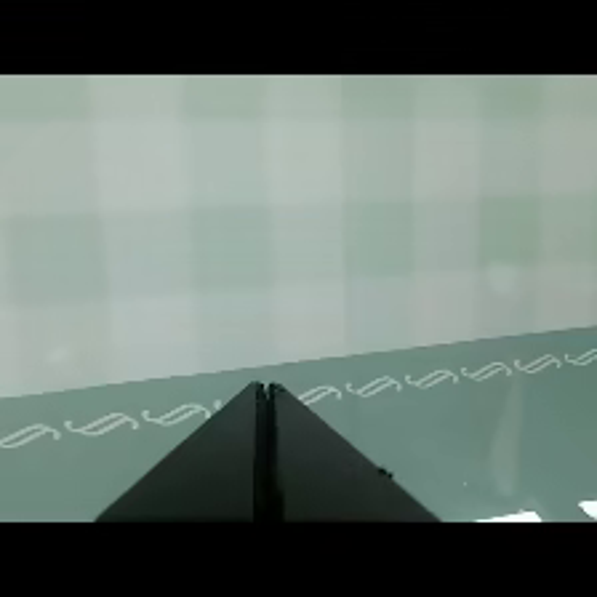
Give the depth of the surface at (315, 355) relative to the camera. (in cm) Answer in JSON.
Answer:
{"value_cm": 32}
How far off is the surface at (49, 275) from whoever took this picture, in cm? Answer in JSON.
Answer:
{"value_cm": 28}
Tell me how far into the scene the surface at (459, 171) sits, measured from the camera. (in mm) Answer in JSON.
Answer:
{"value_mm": 338}
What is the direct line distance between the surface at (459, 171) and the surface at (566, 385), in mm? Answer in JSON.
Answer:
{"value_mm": 145}
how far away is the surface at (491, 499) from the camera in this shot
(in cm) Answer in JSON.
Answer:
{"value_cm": 37}
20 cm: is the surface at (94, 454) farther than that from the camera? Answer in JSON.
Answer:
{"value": true}
